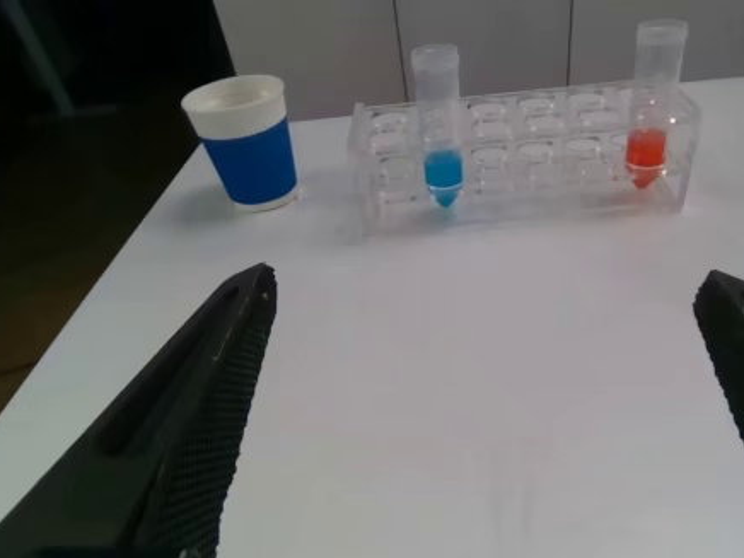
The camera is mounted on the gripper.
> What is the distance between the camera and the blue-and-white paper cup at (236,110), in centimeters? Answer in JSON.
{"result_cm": 39.9}
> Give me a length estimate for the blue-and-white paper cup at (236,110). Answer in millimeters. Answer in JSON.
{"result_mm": 107}
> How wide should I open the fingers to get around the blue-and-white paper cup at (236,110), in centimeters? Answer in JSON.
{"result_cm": 6.4}
